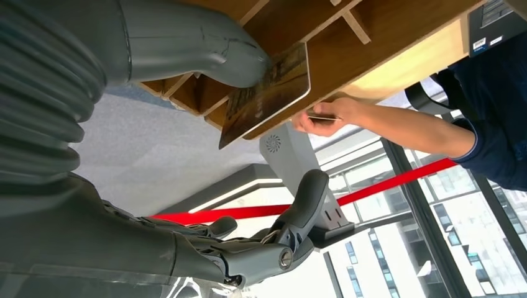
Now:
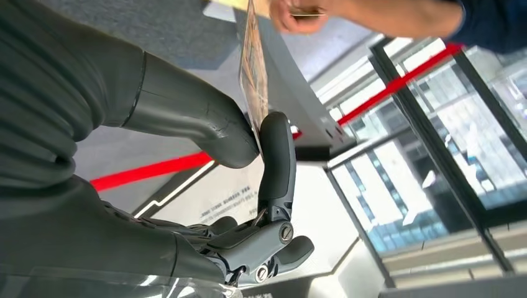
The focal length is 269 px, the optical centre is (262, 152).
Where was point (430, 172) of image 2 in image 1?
[428, 262]
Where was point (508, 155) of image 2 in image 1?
[511, 259]
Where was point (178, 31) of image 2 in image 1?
hidden
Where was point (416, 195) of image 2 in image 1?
[410, 281]
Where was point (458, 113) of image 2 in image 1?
[464, 206]
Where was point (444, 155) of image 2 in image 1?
[441, 247]
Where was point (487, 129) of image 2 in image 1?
[491, 226]
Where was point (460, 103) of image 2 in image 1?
[467, 197]
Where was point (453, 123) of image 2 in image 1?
[457, 214]
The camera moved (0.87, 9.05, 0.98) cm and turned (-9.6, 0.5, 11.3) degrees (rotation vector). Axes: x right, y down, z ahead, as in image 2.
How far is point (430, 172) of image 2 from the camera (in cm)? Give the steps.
Match in image 1: (428, 262)
Lens distortion: small
Without the rotation = (428, 262) rotated by (9.6, -0.5, -11.3) degrees = (431, 180)
Parallax in y = 180 - 172 = 8 px, too small to triangulate
Depth by eye ≈ 344.8 cm
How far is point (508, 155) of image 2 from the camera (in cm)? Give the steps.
Match in image 1: (511, 259)
Lens distortion: small
Without the rotation = (511, 259) rotated by (9.6, -0.5, -11.3) degrees = (509, 162)
Parallax in y = 162 - 155 = 7 px, too small to triangulate
Depth by eye ≈ 288.3 cm
